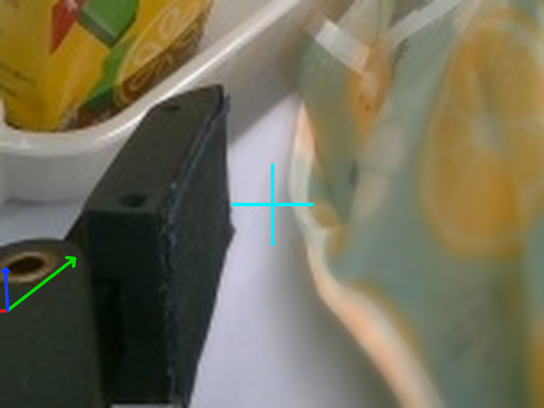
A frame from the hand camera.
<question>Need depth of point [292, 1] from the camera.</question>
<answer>Maybe 17.3 cm.</answer>
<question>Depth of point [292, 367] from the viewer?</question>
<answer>Somewhere near 17.7 cm.</answer>
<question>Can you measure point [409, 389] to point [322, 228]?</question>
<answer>Estimated: 4.6 cm.</answer>
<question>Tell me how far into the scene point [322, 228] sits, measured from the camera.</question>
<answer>Point [322, 228] sits about 17.6 cm away.</answer>
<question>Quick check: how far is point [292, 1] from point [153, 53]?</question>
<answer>They're about 3.7 cm apart.</answer>
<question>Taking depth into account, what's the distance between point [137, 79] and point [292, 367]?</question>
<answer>It comes to 8.1 cm.</answer>
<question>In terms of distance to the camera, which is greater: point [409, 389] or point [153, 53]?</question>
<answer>Point [153, 53], by depth.</answer>
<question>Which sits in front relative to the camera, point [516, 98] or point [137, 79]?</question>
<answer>Looks like point [516, 98].</answer>
